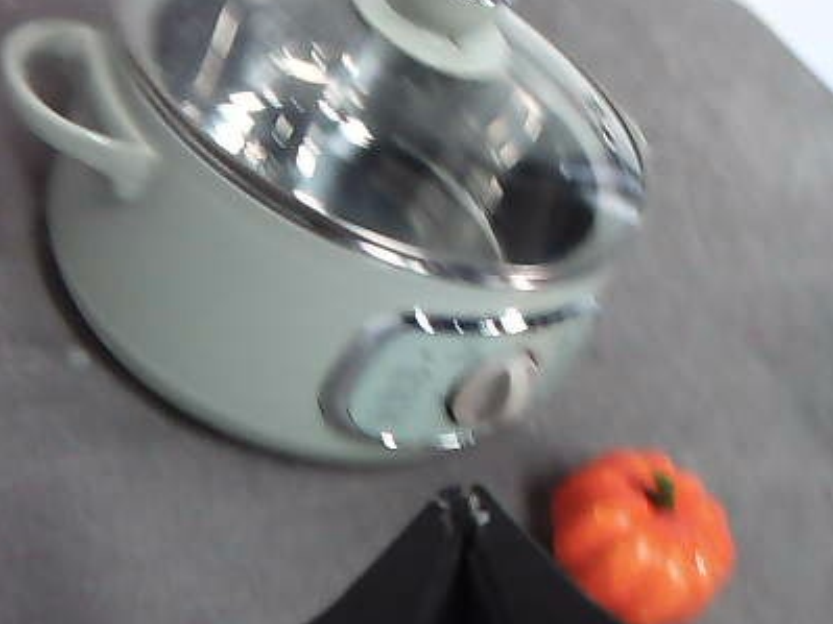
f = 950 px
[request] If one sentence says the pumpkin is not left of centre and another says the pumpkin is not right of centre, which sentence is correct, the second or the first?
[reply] the first
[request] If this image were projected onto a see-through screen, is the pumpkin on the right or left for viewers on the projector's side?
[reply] right
